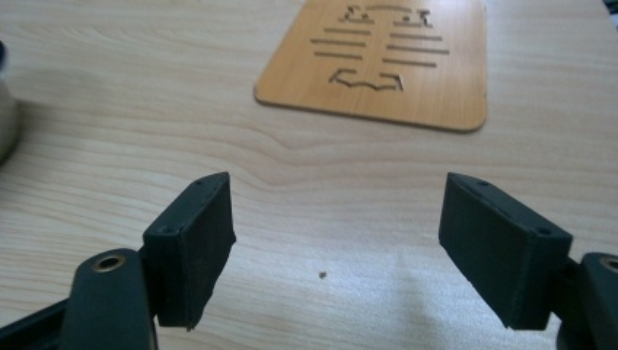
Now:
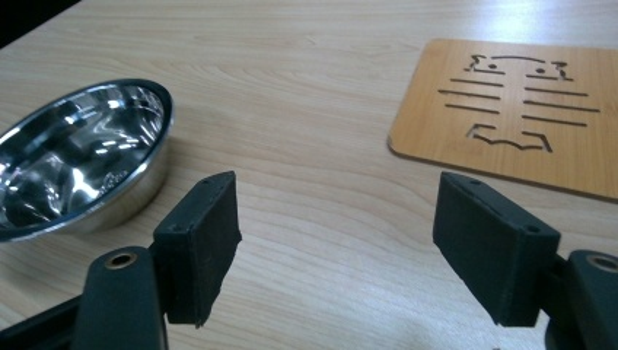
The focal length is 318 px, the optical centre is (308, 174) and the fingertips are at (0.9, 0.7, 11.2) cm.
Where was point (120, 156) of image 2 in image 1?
out of view
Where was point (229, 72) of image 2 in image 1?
[106, 33]
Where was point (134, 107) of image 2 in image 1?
out of view
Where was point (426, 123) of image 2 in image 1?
[293, 71]
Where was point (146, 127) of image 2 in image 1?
out of view
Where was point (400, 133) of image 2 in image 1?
[266, 82]
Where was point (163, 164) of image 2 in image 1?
[10, 130]
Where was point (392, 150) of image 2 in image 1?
[257, 99]
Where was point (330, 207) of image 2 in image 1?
[187, 158]
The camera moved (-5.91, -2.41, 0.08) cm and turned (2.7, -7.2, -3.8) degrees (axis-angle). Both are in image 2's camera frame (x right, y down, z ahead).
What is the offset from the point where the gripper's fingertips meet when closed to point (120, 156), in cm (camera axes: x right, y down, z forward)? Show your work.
Same point in image 1: out of view, so can't triangulate
Estimated depth ≈ 24.5 cm
Right of the camera = (x - centre x) * depth / focal length = (120 - 308) * 24.5 / 318 = -14.5 cm
Down from the camera = (y - centre y) * depth / focal length = (156 - 174) * 24.5 / 318 = -1.4 cm
From the fingertips = (right, down, depth) - fingertips = (-14.5, -1.4, 24.5) - (0.9, 0.7, 11.2) = (-15.4, -2.1, 13.3) cm
Between the fingers? no
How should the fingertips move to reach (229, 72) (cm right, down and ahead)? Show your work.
Same point in image 1: (106, 33)
Lens distortion: small
With the camera's turn undone = (106, 33) rotated by (-2.7, 7.2, 3.8) degrees = (170, 48)
Disparity in x = 170 - 229 = -59 px
Pixels from centre = 170 - 308 = -138 px
Depth = (focal length * move right - pixels from centre * move ahead) / disparity = (318 * (-5.91) - (-138) * 0.08) / (-59) = (-1879.38 - (-11.04)) / (-59) = -1868.34 / (-59) = 31.7 cm
Right of the camera = (x - centre x) * depth / focal length = (229 - 308) * 31.7 / 318 = -7.9 cm
Down from the camera = (y - centre y) * depth / focal length = (72 - 174) * 31.7 / 318 = -10.2 cm
From the fingertips = (right, down, depth) - fingertips = (-7.9, -10.2, 31.7) - (0.9, 0.7, 11.2) = (-8.8, -10.9, 20.5) cm
Between the fingers? no
